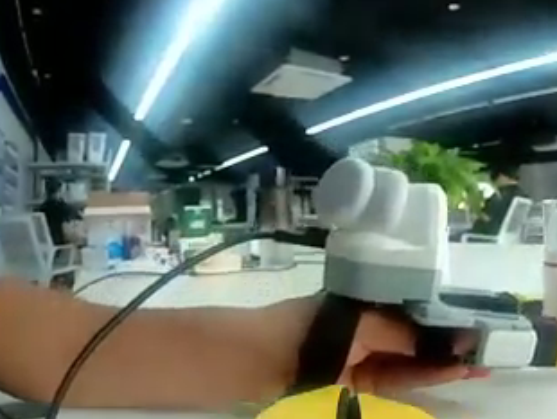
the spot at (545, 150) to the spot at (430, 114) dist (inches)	70.0
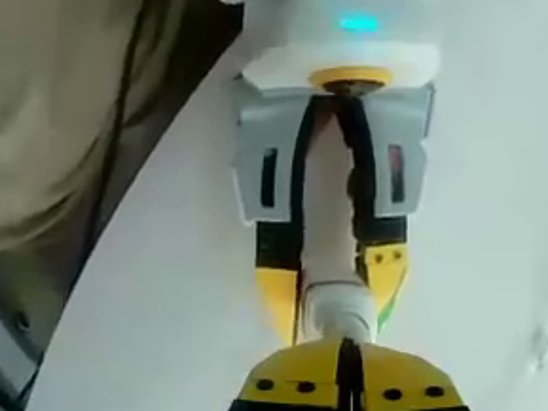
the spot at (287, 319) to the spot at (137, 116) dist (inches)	7.2
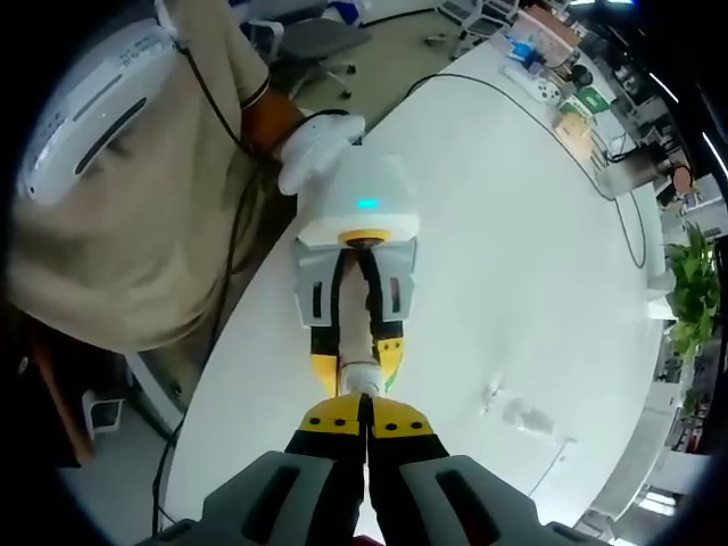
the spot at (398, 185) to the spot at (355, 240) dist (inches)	1.4
